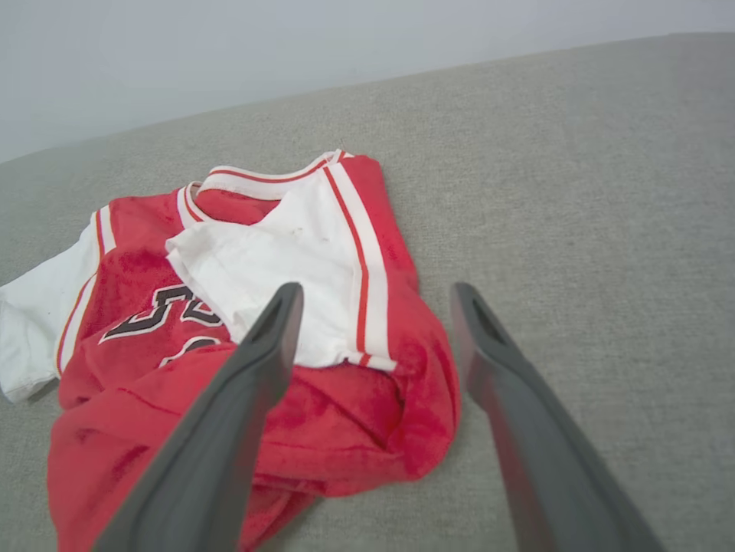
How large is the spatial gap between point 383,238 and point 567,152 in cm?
14.8

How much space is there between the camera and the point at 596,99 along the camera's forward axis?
28.4 centimetres

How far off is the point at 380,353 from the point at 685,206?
0.20m

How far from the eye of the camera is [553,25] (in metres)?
0.47

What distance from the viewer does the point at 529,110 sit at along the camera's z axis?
0.953 ft

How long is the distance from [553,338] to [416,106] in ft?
0.79

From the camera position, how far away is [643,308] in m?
0.18

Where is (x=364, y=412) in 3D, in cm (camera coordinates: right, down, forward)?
(-0.1, 5.5, 15.3)

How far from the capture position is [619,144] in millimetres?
249

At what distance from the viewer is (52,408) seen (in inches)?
8.89

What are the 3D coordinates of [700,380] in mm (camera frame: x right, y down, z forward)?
(147, 46, 159)

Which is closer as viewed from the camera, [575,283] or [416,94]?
[575,283]

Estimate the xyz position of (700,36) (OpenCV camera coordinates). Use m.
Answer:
(0.323, -0.232, 0.336)

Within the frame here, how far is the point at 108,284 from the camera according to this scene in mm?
243

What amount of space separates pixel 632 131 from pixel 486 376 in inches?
10.48

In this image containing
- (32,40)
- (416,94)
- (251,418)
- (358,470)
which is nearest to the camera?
(251,418)

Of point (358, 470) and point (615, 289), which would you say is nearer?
point (358, 470)

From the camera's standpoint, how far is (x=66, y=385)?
0.20m

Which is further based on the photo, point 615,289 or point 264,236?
point 264,236

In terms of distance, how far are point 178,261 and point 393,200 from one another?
0.460ft

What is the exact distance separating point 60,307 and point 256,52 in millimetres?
445

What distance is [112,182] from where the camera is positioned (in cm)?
37.1

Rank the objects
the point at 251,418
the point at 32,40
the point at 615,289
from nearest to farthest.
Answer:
the point at 251,418, the point at 615,289, the point at 32,40
